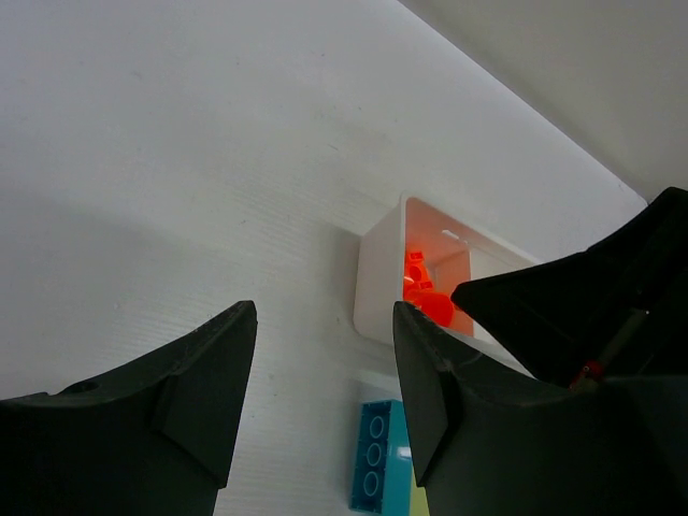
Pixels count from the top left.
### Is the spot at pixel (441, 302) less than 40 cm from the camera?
yes

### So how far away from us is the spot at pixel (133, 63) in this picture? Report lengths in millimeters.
269 mm

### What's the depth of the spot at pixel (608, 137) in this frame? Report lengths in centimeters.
68.8 cm

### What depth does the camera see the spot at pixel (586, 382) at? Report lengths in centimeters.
17.8 cm

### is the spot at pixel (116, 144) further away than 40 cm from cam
no

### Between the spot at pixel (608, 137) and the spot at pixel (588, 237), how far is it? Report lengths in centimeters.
22.4 cm

